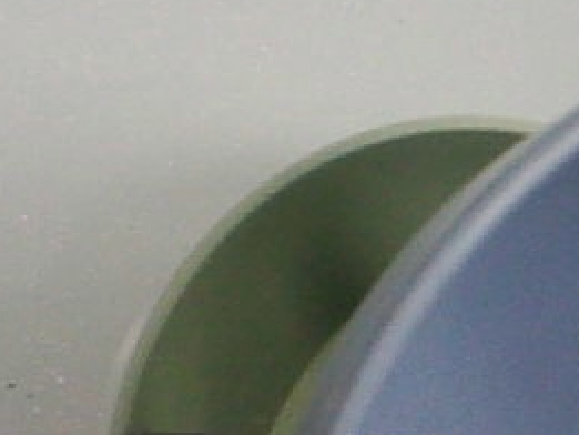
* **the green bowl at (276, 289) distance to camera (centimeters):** 20.2
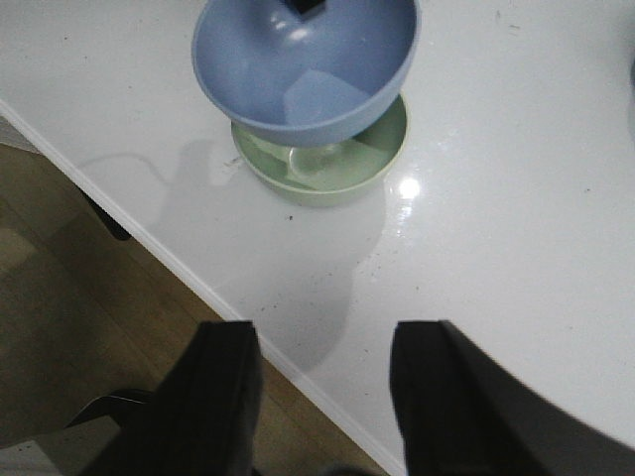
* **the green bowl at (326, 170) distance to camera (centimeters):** 40.6
